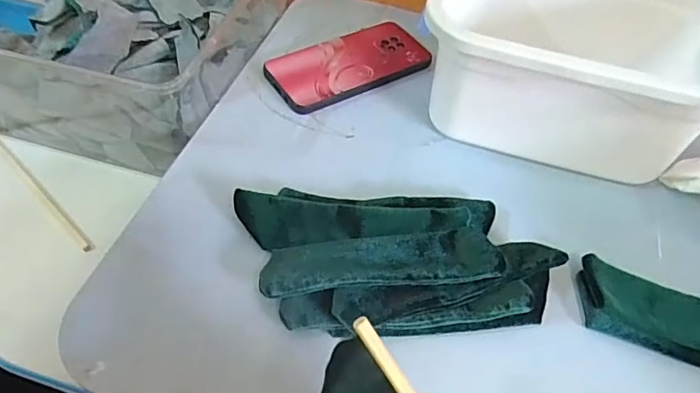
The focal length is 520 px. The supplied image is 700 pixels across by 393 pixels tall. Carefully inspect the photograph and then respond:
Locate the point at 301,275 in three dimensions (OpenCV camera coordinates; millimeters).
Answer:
(-33, 55, 360)

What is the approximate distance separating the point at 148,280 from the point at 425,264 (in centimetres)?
19.8

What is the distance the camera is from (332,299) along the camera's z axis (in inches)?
13.88

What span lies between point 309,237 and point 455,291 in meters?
0.113

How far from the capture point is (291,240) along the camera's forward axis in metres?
0.390

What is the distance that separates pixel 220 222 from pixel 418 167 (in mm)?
176

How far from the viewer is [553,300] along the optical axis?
0.386 metres

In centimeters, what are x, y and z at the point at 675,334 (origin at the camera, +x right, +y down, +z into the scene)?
(22.7, 9.6, 36.4)

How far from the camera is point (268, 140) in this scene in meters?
0.464

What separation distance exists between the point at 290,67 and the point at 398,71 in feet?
0.351

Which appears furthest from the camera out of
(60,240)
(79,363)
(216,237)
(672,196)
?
(60,240)

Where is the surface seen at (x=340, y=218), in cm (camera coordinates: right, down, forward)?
(-0.7, 1.7, 39.8)

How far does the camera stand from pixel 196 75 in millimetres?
469

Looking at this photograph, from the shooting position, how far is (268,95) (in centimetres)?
49.5

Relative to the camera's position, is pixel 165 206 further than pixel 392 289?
Yes

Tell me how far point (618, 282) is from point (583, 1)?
272 mm

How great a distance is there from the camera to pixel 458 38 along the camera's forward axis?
388mm

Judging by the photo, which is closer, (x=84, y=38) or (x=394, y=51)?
(x=84, y=38)

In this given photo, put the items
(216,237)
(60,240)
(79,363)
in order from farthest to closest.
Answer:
(60,240) → (216,237) → (79,363)

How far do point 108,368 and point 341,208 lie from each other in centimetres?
19.1

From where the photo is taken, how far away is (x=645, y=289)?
38.6cm

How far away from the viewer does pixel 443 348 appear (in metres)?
0.365

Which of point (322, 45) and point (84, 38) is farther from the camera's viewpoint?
point (322, 45)
